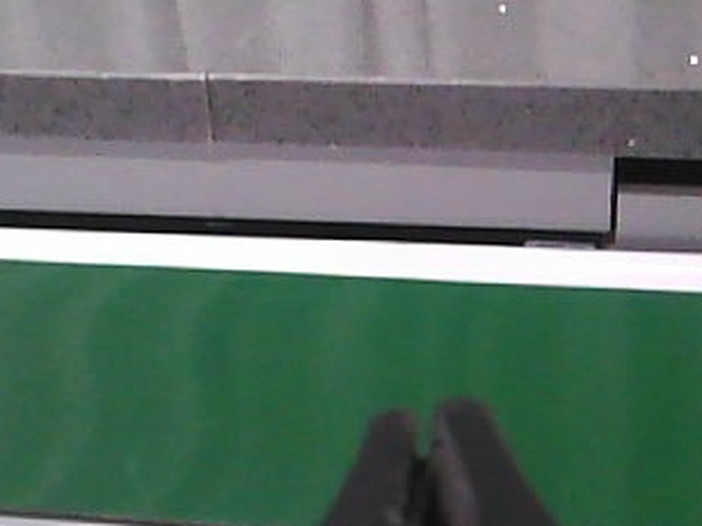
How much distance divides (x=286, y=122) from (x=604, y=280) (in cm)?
19.0

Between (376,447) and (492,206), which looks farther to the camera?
(492,206)

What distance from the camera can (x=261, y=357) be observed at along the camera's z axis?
0.392 m

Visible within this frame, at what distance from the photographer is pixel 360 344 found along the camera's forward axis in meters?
0.396

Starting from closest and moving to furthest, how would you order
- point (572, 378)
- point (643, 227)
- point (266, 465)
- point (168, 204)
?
point (266, 465), point (572, 378), point (643, 227), point (168, 204)

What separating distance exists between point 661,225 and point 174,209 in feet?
0.914

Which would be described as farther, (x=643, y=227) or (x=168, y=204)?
(x=168, y=204)

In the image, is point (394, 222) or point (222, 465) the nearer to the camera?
point (222, 465)

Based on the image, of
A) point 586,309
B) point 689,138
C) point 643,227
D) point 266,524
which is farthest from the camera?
point 643,227

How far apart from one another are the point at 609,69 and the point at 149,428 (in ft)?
1.138

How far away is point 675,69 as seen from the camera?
589 millimetres

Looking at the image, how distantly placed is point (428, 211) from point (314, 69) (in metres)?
0.102

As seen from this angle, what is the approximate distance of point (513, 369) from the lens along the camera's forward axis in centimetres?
37.6

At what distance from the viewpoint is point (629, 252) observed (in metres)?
0.611

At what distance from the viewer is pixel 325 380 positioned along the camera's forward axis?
376 mm

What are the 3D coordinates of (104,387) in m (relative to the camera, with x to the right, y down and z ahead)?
(-0.081, 0.040, 0.380)

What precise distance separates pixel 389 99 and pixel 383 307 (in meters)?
0.204

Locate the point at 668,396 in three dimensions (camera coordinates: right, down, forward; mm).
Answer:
(101, 42, 357)

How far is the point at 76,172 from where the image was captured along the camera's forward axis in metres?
0.663

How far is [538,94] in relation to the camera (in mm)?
576

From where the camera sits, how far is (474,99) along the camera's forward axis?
584mm

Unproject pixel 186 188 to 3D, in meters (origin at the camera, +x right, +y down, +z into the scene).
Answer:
(-0.095, -0.043, 0.654)

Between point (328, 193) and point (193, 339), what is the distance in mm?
246
